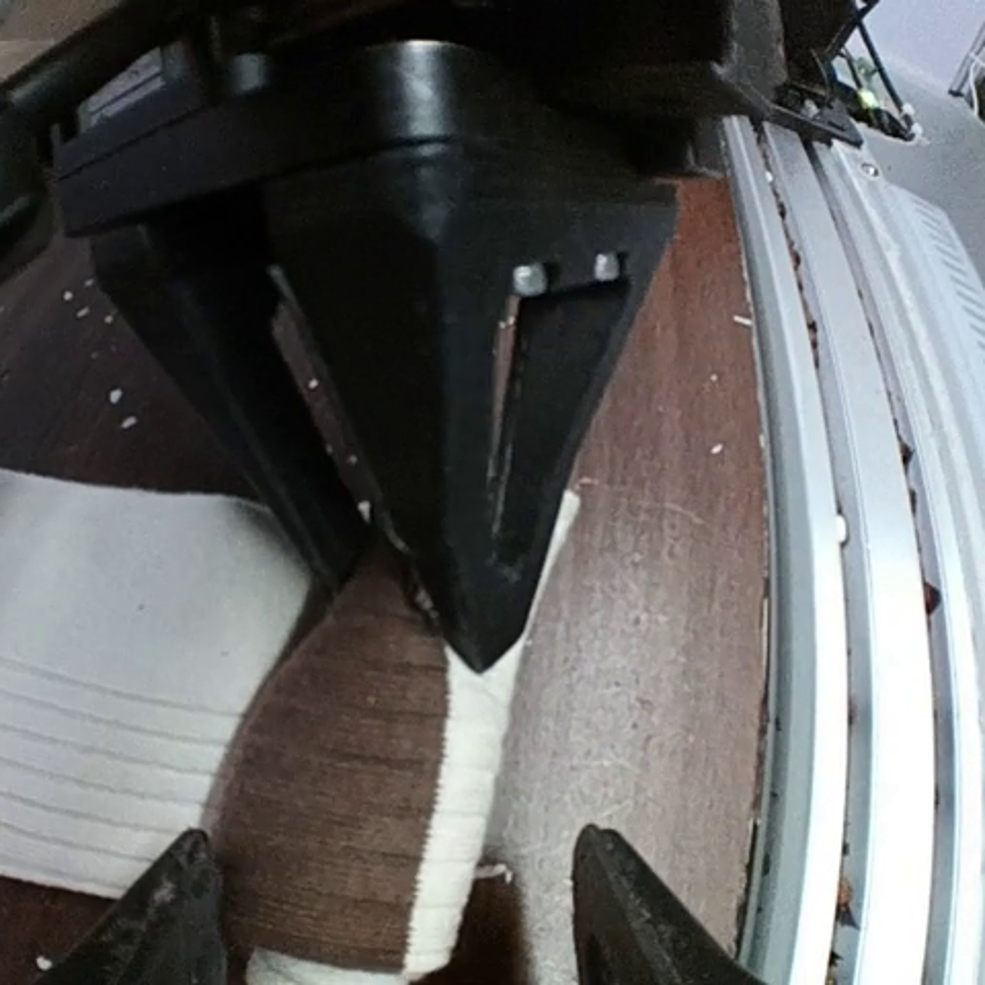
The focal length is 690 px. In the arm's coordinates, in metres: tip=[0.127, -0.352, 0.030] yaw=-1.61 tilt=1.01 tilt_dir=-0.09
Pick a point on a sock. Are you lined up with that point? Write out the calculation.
Sock: pixel (15, 665)
Where the gripper would land if lowered vertically: (398, 864)
Error right in the image ≈ -0.074 m
Error up in the image ≈ 0.032 m
Image right, in the arm's axes = (cos(yaw), sin(yaw)) = (cos(-1.61), sin(-1.61)) = (-0.039, -0.999)
Image up, in the arm's axes = (-sin(yaw), cos(yaw)) = (0.999, -0.039)
Move = error right × image right + error up × image up = -0.074 × (-0.039, -0.999) + 0.032 × (0.999, -0.039) = (0.035, 0.073) m
Goal = tip + move = (0.127, -0.352) + (0.035, 0.073) = (0.162, -0.279) m
Distance to move = √(0.035² + 0.073²) = 0.081 m
Lined up (within 0.02 m)? 0.081 ≥ 0.02, so no
